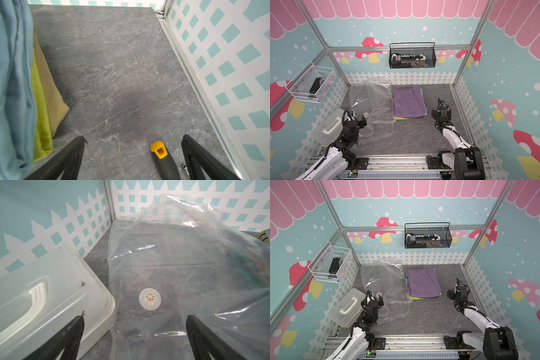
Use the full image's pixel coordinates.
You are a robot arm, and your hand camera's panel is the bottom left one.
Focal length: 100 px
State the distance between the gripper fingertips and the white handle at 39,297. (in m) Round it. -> 0.13
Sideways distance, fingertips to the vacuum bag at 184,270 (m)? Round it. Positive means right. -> 0.16
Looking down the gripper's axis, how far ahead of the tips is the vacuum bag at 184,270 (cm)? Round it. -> 21
